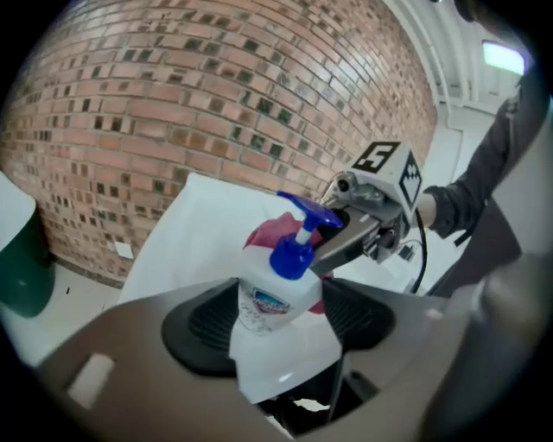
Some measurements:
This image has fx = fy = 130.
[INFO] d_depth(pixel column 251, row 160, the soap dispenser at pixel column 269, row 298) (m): 0.34
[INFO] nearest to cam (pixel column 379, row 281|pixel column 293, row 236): pixel column 293, row 236
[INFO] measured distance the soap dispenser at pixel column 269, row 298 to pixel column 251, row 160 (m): 0.45
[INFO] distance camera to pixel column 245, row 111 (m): 0.34
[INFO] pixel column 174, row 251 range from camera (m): 0.18
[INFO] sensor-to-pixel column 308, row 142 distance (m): 0.47
